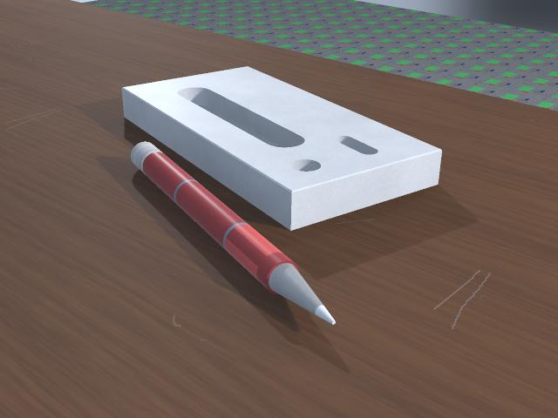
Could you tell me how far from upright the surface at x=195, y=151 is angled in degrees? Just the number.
0
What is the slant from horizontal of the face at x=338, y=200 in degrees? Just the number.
90
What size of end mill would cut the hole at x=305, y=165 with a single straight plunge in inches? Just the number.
0.5
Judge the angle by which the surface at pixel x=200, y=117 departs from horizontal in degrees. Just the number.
0
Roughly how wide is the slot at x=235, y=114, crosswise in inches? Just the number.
0.7
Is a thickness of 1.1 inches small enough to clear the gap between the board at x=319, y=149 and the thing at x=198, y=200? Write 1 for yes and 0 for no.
0
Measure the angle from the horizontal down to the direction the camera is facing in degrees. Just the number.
26
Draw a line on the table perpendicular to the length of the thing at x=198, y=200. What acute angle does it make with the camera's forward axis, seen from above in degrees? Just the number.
59
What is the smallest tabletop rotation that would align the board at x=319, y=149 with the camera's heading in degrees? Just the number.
35
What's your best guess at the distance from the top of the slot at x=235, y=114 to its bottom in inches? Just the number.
0.4
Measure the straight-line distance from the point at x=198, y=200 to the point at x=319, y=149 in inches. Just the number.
2.4
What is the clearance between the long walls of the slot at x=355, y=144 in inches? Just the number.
0.3
